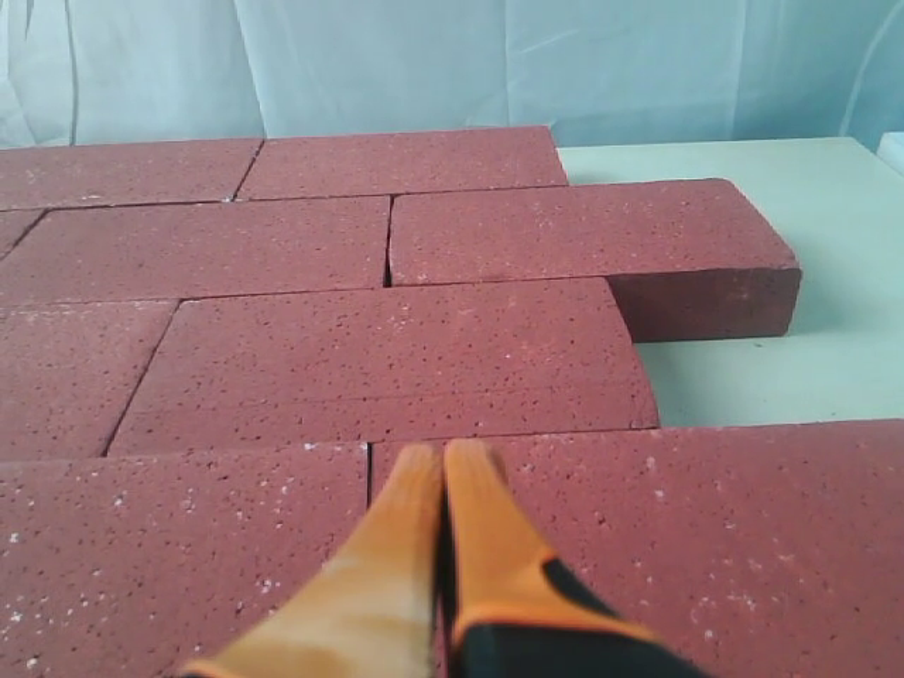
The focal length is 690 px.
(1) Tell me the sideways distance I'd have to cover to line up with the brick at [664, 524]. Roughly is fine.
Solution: Seen from the wrist camera, the brick at [664, 524] is offset from the fingertips by 8 centimetres right.
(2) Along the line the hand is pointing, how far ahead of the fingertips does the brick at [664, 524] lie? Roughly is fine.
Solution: Counting only the direction the gripper points, the brick at [664, 524] is ahead of the jaw tips by 11 centimetres.
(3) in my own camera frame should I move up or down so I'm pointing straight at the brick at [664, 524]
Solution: In my own camera frame, to point at the brick at [664, 524] I have to go down.
